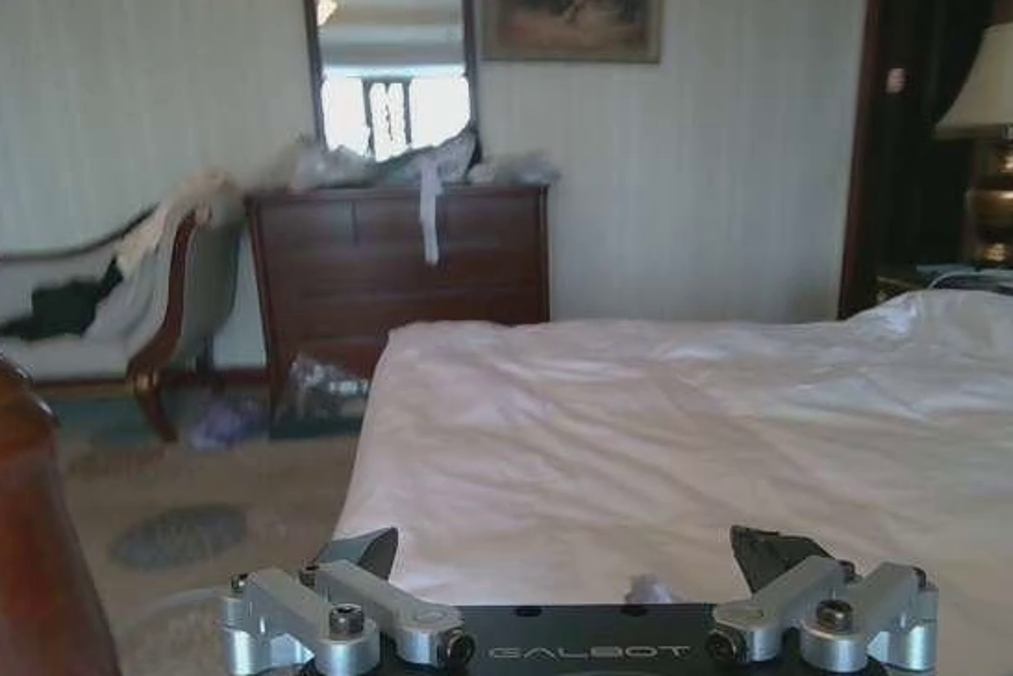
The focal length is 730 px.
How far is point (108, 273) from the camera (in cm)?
296.5
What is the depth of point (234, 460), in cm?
253.3
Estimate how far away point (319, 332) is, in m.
2.955
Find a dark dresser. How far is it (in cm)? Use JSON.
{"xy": [345, 276], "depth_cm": 290.7}
